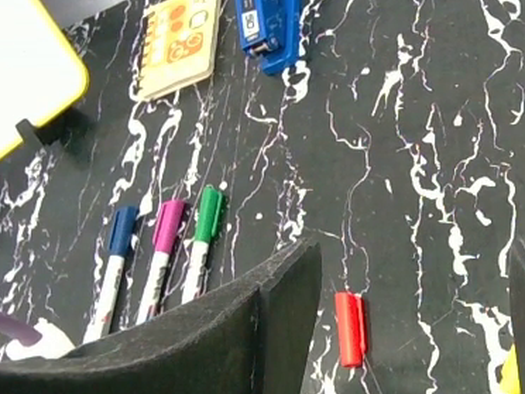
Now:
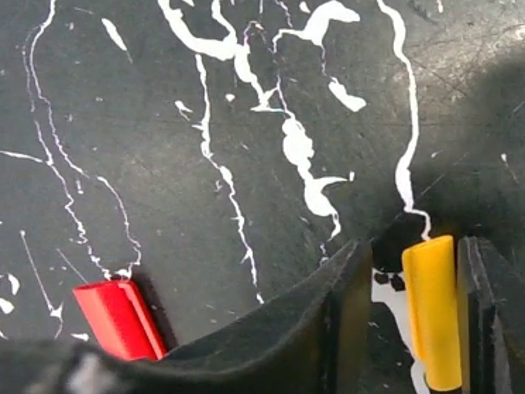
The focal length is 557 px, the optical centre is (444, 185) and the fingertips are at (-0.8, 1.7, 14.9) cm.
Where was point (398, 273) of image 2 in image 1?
[491, 308]
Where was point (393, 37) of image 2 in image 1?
[508, 193]
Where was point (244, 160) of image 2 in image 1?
[429, 245]
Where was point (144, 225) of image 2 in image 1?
[374, 272]
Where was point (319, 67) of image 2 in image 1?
[473, 204]
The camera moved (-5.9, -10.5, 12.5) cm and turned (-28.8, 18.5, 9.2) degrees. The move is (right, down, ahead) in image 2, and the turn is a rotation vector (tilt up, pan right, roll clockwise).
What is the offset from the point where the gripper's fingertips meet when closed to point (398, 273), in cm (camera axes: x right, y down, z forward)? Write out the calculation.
In image 1: (491, 308)
Lens distortion: small
With the camera's turn undone = (491, 308) rotated by (28.8, -18.5, -9.2) degrees = (301, 26)
Parallax in y = 26 − 273 = -247 px
Pixels from centre = 26 − 185 = -159 px
Depth = (focal length × move down − pixels from centre × move ahead) / parallax = (557 × (-10.5) − (-159) × 12.5) / (-247) = (-5848.5 − (-1987.5)) / (-247) = -3861 / (-247) = 15.6 cm
Right of the camera = (x − centre x) × depth / focal length = (398 − 444) × 15.6 / 557 = -1.3 cm
Down from the camera = (y − centre y) × depth / focal length = (273 − 185) × 15.6 / 557 = 2.5 cm
From the fingertips = (right, down, depth) − fingertips = (-1.3, 2.5, 15.6) − (-0.8, 1.7, 14.9) = (-0.5, 0.8, 0.7) cm
Would closing now pinch that exact spot? maybe
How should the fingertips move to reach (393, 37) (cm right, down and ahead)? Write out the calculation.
In image 1: (508, 193)
Lens distortion: small
With the camera's turn undone = (508, 193) rotated by (28.8, -18.5, -9.2) degrees = (294, -111)
Parallax in y = -111 − 37 = -148 px
Pixels from centre = -111 − 185 = -296 px
Depth = (focal length × move down − pixels from centre × move ahead) / parallax = (557 × (-10.5) − (-296) × 12.5) / (-148) = (-5848.5 − (-3700)) / (-148) = -2148.5 / (-148) = 14.5 cm
Right of the camera = (x − centre x) × depth / focal length = (393 − 444) × 14.5 / 557 = -1.3 cm
Down from the camera = (y − centre y) × depth / focal length = (37 − 185) × 14.5 / 557 = -3.9 cm
From the fingertips = (right, down, depth) − fingertips = (-1.3, -3.9, 14.5) − (-0.8, 1.7, 14.9) = (-0.5, -5.6, -0.4) cm
Would closing now pinch that exact spot? no
